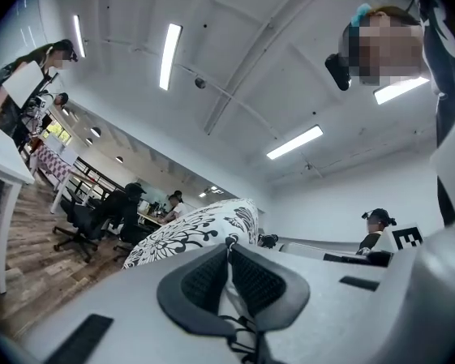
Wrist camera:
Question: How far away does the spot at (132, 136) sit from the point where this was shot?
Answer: 2.45 meters

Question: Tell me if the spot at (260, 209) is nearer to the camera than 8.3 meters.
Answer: Yes

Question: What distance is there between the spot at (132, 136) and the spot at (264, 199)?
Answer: 4.05 meters

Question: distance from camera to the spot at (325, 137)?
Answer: 2.06 meters

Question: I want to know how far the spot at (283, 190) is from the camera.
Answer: 3.56 meters

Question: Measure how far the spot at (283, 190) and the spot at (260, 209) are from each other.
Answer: 0.95 meters

